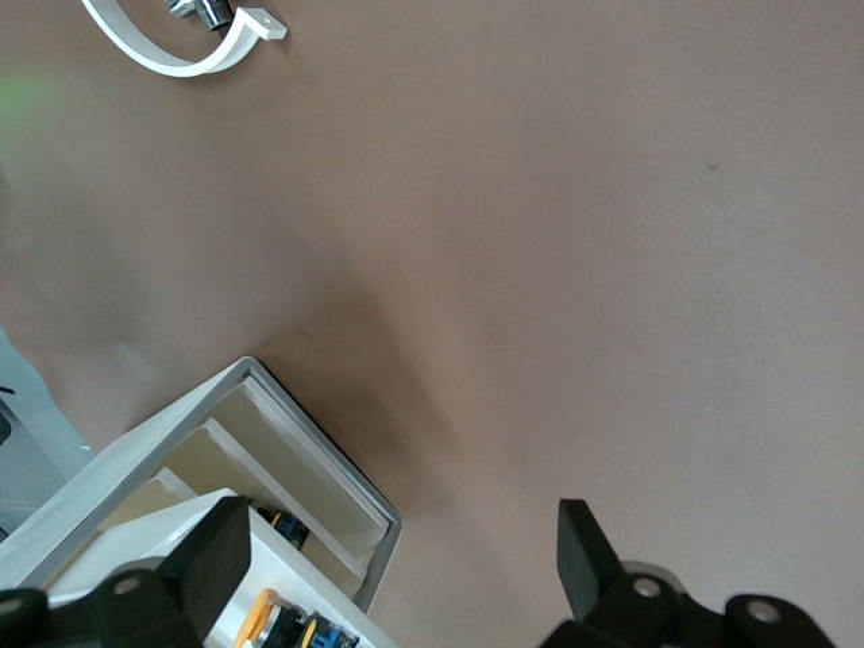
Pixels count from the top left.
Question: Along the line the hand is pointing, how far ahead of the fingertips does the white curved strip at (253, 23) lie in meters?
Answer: about 0.210 metres

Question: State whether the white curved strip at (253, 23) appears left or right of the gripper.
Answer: left

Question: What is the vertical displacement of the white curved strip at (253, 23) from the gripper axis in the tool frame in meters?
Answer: up by 0.252 metres

